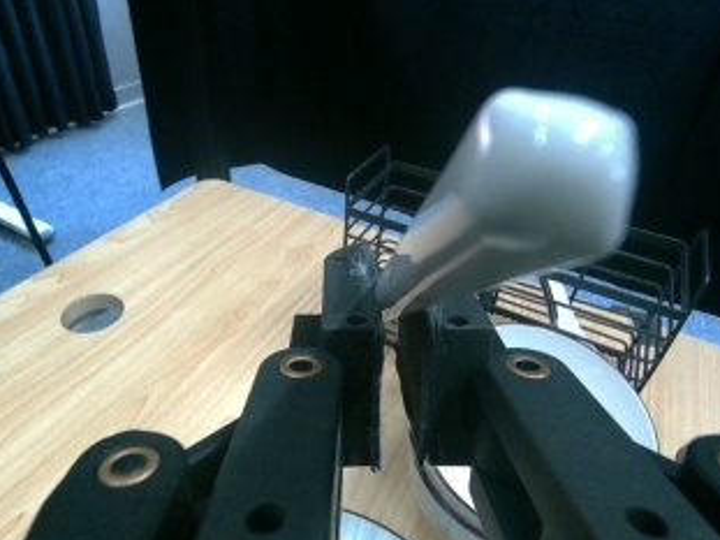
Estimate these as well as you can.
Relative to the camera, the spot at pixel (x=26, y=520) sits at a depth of 274 mm.
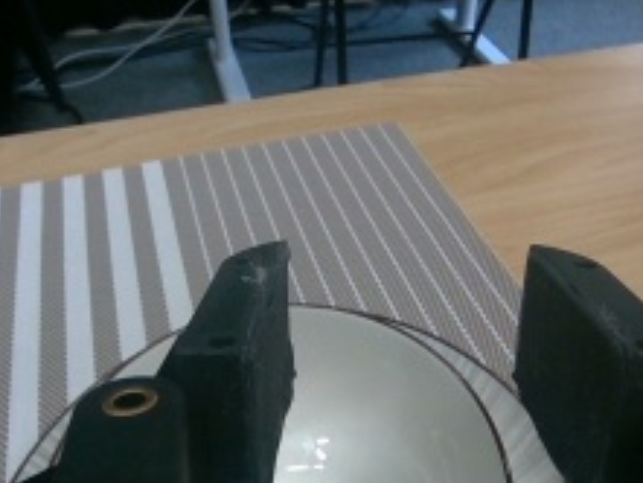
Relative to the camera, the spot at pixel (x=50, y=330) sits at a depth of 289 mm.
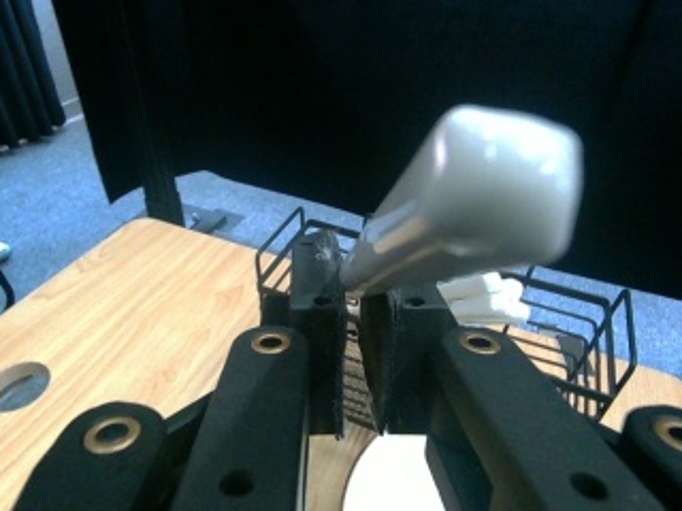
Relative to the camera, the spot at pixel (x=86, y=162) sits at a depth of 1916 mm.
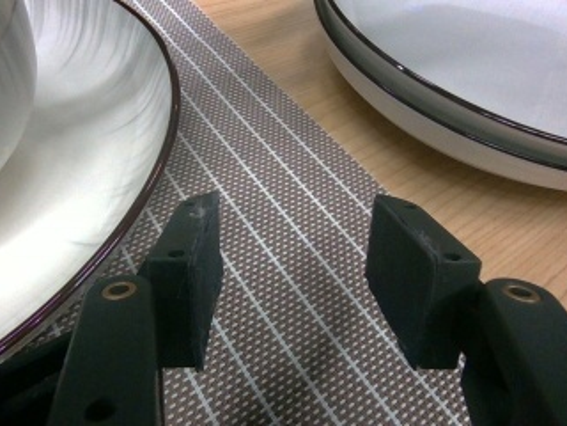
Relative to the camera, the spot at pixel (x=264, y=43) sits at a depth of 189 mm.
